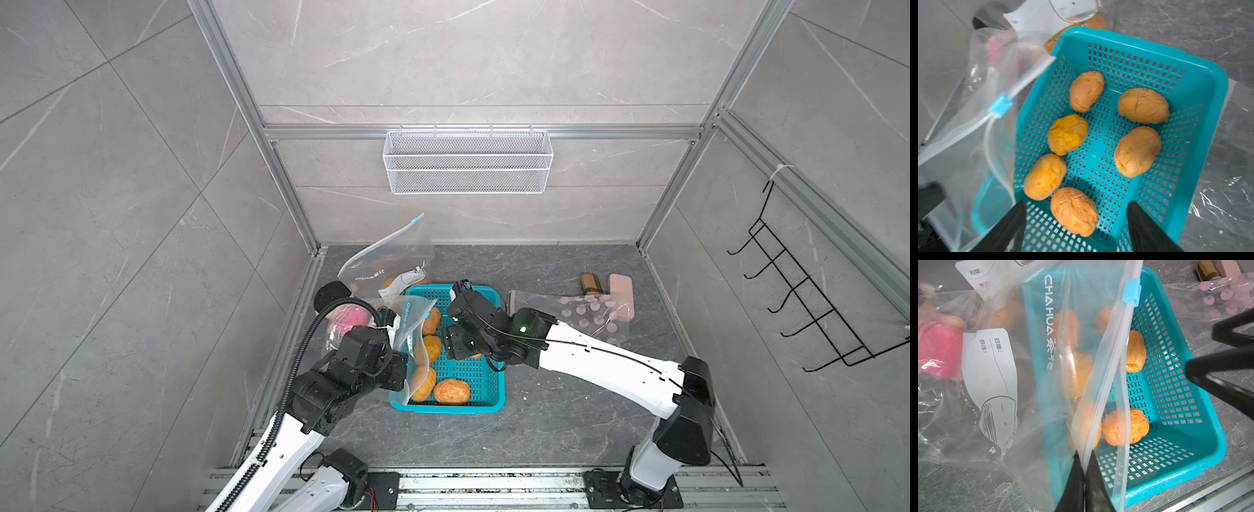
Lateral offset, tool tip to the teal perforated basket seen at [1200, 65]?
[A] 16.8 cm to the right
[B] 16.8 cm to the left
[A]
Based on the wrist camera, what up or down move of the end effector aligns it with the teal perforated basket seen at [1200, 65]?
[A] 7.1 cm down
[B] 7.1 cm up
[B]
Is the teal perforated basket seen at [1200, 65] still farther away than 34 cm along the line the tool tip is pointing?
[A] Yes
[B] No
[B]
